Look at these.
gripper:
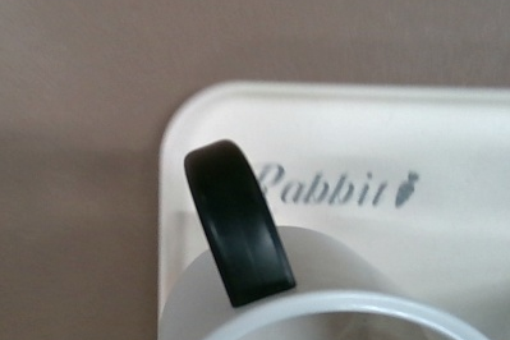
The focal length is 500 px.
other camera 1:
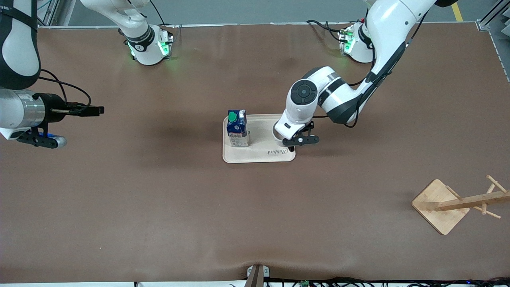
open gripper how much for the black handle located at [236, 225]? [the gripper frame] About 1.4 centimeters.
